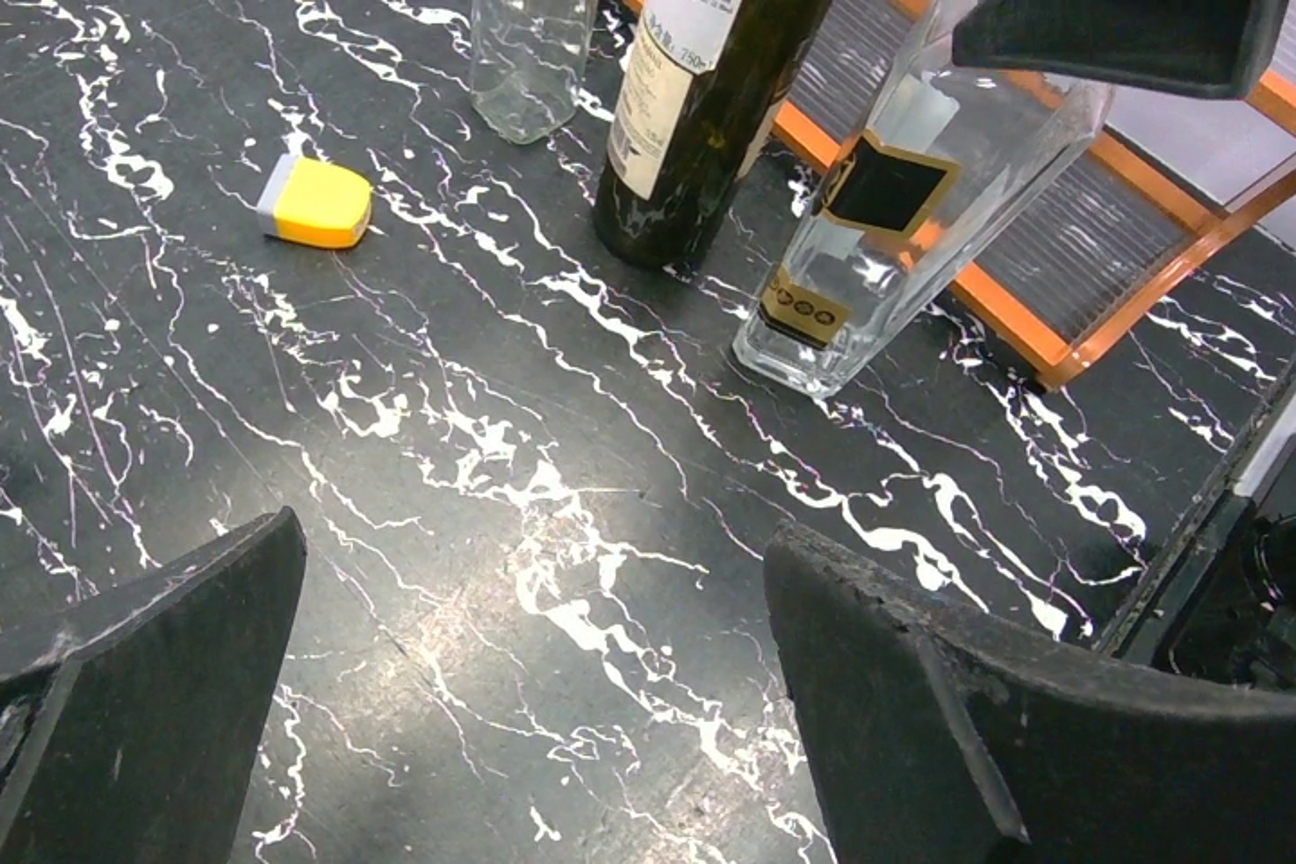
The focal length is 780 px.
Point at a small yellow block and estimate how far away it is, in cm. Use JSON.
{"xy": [317, 197], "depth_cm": 41.0}
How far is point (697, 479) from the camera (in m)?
0.39
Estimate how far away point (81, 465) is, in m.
0.36
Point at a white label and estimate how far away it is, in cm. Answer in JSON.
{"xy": [657, 81], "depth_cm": 33.9}
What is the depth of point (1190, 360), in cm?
46.3
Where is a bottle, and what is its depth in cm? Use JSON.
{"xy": [715, 54], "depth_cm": 31.3}
